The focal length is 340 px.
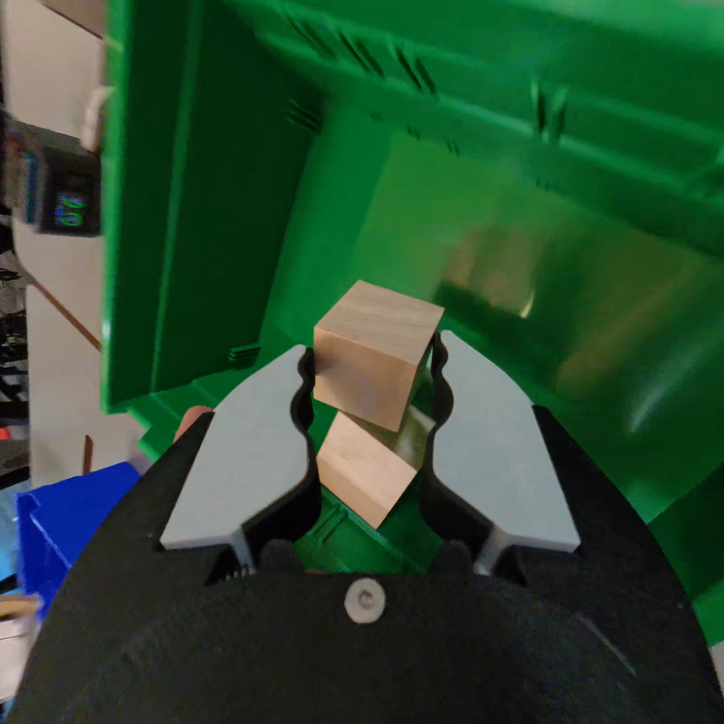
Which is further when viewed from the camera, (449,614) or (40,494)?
(40,494)

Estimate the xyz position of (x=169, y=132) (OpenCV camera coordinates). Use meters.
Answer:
(-0.082, -0.098, 0.152)

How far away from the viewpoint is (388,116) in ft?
0.560

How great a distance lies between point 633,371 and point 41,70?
0.529 m

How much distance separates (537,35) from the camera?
0.075m

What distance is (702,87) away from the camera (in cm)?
6.6

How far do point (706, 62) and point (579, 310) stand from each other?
0.111m

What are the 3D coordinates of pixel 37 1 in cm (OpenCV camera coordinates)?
(-27.6, -30.6, 30.7)

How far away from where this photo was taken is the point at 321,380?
0.449 ft

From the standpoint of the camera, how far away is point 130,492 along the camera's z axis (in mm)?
71

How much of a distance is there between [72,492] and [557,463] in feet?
1.593

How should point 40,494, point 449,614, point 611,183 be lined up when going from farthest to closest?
point 40,494 → point 611,183 → point 449,614

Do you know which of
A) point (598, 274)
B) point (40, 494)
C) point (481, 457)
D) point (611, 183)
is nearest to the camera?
point (481, 457)

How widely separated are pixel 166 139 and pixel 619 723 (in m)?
0.212

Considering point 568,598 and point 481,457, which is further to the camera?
point 481,457

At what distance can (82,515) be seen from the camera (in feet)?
1.173

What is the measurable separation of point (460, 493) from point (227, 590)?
45 millimetres

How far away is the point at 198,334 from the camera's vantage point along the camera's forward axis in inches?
8.67

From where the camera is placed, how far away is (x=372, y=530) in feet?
0.618

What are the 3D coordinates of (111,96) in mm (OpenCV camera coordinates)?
(-95, -101, 135)

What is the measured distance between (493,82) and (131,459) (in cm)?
50.8

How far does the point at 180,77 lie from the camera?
0.471ft
